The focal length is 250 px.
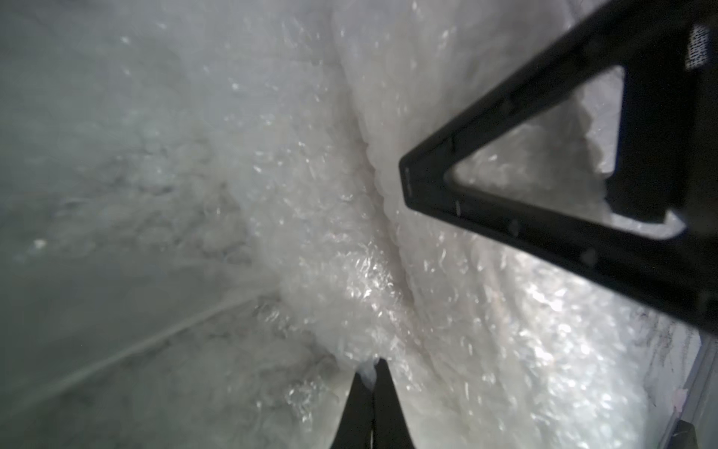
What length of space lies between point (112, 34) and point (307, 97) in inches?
2.38

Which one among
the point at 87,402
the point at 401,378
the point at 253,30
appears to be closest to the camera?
the point at 87,402

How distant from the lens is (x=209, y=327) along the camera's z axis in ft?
0.276

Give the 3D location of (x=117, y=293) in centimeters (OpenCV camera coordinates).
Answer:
(-7.4, 1.8, 7.4)

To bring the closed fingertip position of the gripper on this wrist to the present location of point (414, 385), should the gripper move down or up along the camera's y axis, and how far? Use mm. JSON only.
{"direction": "down", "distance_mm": 20}

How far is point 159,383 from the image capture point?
0.077m

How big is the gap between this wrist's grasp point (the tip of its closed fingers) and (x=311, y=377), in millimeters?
23

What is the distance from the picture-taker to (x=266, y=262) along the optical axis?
0.094 m

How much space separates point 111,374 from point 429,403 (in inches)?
4.81

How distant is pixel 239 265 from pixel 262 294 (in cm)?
1.3

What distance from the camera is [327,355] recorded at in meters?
0.102

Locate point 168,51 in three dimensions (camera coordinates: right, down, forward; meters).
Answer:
(-0.066, -0.055, 0.084)

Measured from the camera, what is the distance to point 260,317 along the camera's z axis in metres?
0.092

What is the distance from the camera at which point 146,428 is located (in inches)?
2.95

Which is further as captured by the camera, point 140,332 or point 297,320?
point 297,320

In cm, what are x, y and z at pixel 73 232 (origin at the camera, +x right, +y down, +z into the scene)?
(-8.3, 0.1, 7.1)

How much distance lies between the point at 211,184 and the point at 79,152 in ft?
0.108

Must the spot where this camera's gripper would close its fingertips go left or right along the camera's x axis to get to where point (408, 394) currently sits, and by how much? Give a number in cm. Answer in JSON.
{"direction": "right", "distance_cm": 1.9}

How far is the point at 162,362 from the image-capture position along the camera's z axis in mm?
78

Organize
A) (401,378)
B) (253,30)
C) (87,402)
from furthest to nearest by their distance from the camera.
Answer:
(401,378), (253,30), (87,402)

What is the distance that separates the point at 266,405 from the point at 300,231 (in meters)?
0.060

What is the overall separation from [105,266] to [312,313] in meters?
0.065

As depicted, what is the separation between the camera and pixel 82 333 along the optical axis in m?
0.070

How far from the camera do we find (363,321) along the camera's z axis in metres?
0.111

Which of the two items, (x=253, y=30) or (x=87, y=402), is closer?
(x=87, y=402)

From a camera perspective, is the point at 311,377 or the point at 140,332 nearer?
the point at 140,332

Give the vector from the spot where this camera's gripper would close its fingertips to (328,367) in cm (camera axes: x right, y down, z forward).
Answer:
(-1.6, 0.2, 0.7)
